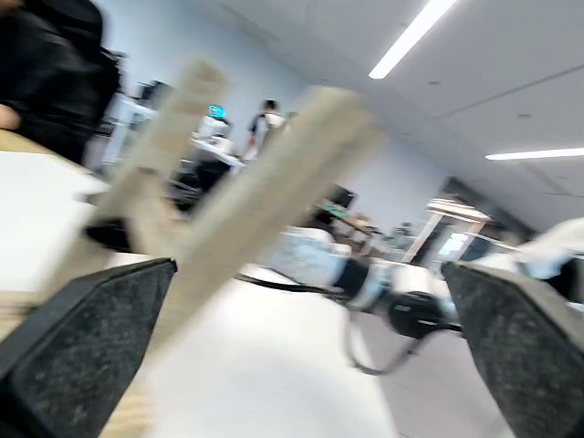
Question: What's the depth of the surface at [119, 345] in this frame?
Answer: Roughly 2.7 inches.

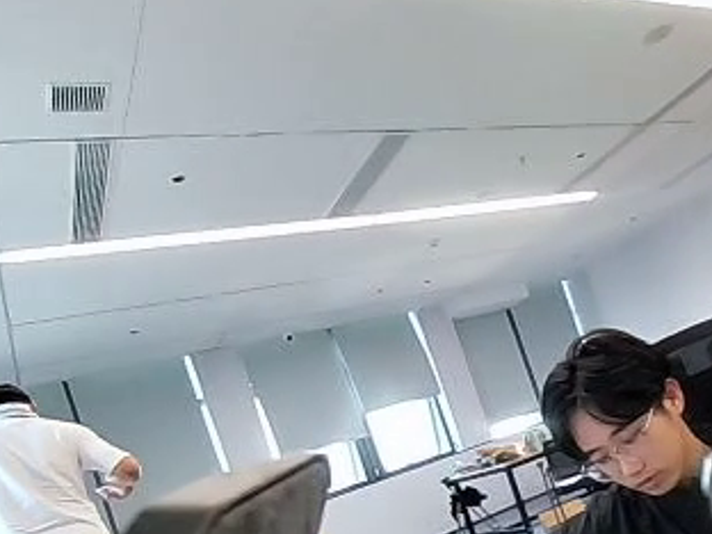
Question: What's the depth of the surface at [592, 393] in this frame?
Answer: Roughly 32.9 inches.

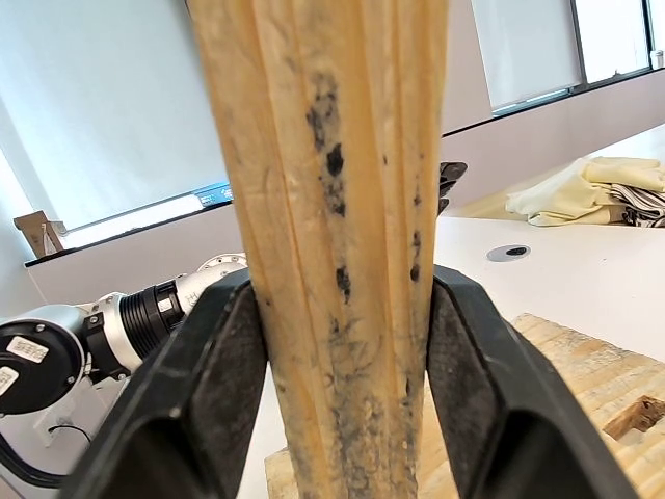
Question: What's the depth of the surface at [429, 272] in this frame?
Answer: Roughly 2.7 inches.

